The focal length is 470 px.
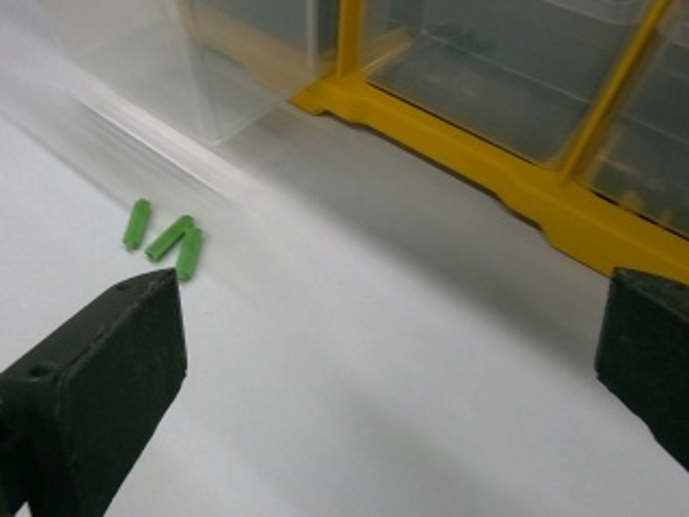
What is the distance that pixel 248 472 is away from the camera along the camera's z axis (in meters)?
0.144

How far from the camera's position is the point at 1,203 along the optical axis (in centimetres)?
20.8

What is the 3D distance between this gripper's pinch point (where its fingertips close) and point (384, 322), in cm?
6.9

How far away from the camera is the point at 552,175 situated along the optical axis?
199mm

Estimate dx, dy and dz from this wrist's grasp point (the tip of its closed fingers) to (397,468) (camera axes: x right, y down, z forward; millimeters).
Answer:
(6, 59, 33)

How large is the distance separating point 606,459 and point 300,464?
98 millimetres

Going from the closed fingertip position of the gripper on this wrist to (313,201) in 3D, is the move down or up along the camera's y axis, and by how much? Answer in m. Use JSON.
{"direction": "up", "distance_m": 0.033}

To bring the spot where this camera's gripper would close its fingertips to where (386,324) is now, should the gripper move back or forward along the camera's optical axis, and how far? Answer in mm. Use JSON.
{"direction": "forward", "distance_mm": 65}

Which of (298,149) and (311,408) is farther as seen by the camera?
(298,149)

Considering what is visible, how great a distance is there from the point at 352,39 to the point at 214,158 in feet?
0.291

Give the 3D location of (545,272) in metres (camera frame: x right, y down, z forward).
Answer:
(0.085, 0.006, 0.196)

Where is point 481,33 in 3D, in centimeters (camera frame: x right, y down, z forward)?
(5.5, -9.1, 18.7)

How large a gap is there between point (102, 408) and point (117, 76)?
0.649ft

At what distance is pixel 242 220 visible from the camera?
0.208 meters

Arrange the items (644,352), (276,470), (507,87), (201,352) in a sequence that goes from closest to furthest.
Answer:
(644,352) < (276,470) < (201,352) < (507,87)

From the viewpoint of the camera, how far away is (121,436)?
7.1cm

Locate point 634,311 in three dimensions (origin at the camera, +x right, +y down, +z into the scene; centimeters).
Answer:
(5.3, 1.0, 8.5)

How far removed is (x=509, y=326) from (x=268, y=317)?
0.302 feet

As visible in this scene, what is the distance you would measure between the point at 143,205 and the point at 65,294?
0.159 ft

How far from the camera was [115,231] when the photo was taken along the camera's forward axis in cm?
20.2

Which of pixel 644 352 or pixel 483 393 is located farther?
pixel 483 393

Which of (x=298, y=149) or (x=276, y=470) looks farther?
(x=298, y=149)

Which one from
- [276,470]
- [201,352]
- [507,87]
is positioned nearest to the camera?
[276,470]

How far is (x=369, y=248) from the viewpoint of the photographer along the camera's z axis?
201 mm

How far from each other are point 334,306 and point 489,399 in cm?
6.5

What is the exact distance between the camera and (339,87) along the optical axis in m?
0.236

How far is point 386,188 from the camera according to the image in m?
0.225
